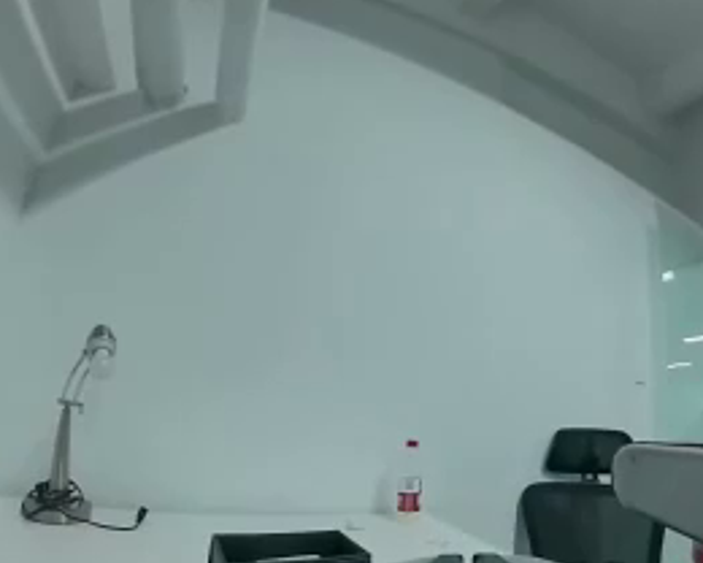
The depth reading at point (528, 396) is 131 cm.
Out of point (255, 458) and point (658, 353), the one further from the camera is point (658, 353).
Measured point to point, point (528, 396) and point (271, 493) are 92 cm apart.
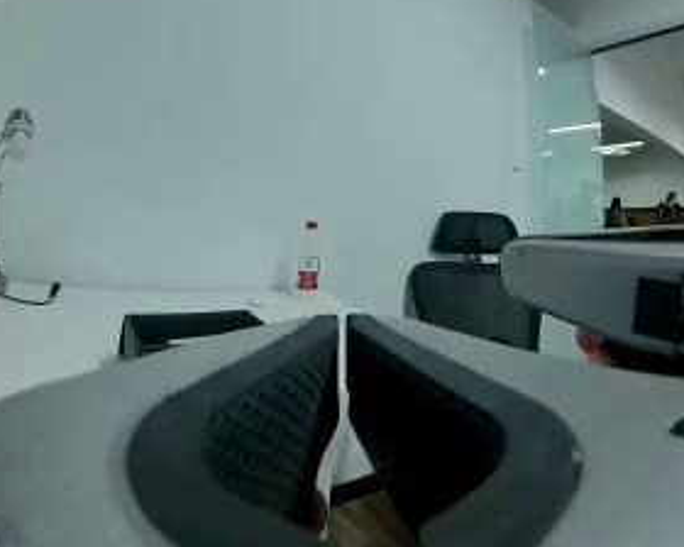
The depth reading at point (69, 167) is 82 cm.
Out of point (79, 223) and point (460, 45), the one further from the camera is point (460, 45).
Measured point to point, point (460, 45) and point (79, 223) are 165 cm apart.
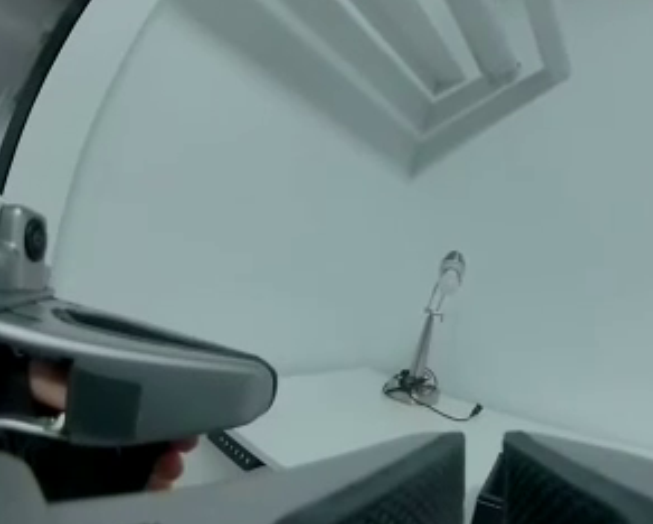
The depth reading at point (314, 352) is 103 cm.
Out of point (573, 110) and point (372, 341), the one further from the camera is point (372, 341).
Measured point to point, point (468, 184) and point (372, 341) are 65 cm apart.
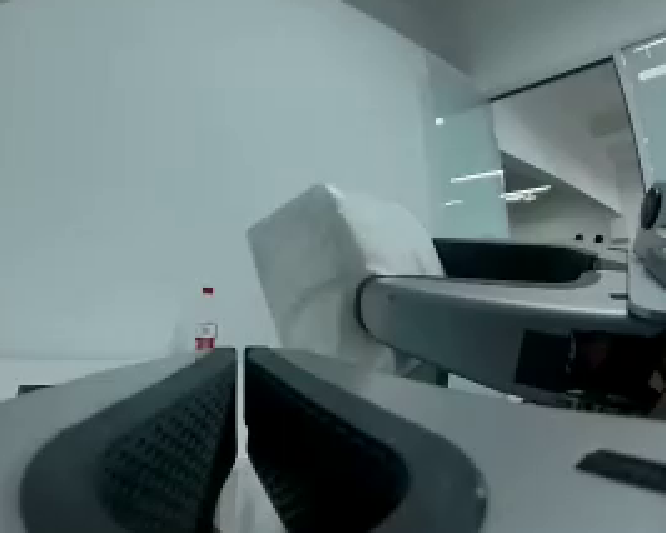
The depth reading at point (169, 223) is 107 cm.
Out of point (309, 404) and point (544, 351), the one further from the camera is point (544, 351).
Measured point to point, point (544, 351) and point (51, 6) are 138 cm apart.
